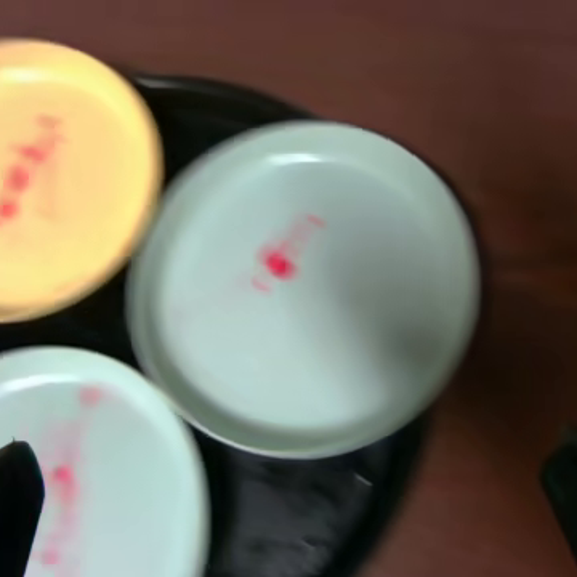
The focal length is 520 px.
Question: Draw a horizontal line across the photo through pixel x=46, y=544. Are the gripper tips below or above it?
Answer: above

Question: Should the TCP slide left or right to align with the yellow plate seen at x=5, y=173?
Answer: left

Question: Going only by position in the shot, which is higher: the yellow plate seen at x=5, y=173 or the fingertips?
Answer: the yellow plate seen at x=5, y=173

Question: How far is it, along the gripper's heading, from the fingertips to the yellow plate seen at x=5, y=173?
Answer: about 26.0 cm

